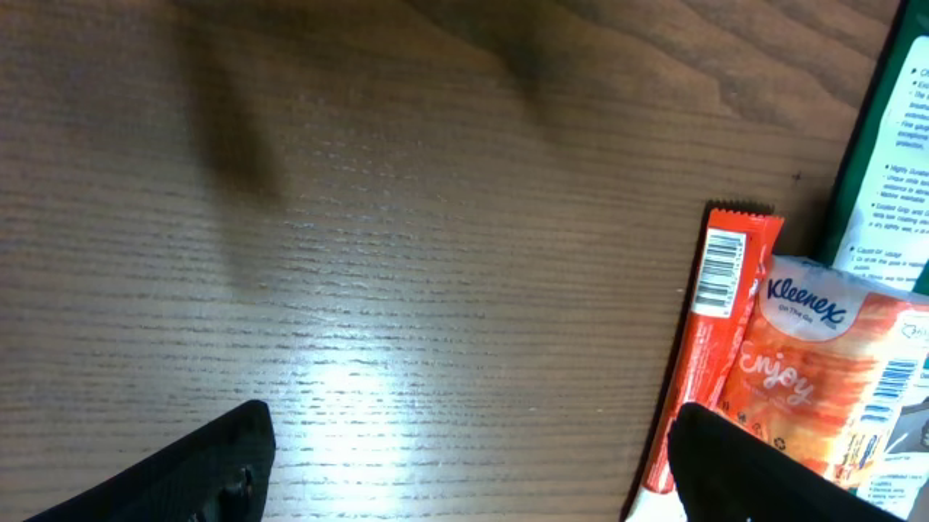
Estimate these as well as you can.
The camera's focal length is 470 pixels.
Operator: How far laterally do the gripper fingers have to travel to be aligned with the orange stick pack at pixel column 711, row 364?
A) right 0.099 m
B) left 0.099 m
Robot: A) right 0.099 m
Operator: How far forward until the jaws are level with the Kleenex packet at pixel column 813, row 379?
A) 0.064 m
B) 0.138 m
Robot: A) 0.064 m
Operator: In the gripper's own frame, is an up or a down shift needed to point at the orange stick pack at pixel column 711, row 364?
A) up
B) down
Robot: B) down
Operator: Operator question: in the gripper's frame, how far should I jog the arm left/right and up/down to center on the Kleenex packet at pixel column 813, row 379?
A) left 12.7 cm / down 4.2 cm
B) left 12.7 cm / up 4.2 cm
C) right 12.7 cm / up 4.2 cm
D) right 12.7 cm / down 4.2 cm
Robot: D) right 12.7 cm / down 4.2 cm
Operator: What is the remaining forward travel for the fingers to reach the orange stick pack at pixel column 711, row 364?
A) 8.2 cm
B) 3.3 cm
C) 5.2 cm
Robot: A) 8.2 cm
